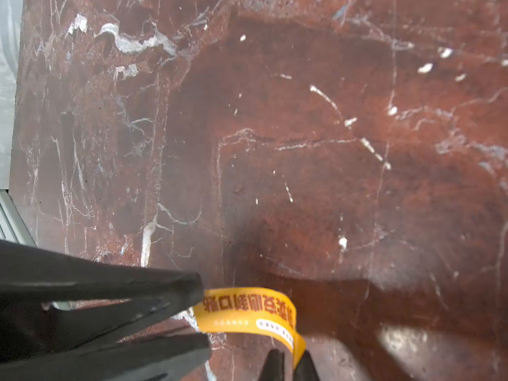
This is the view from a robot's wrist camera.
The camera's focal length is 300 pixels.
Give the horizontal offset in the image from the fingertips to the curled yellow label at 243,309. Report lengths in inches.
0.7 inches to the left

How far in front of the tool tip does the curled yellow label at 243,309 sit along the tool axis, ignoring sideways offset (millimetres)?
~29 millimetres

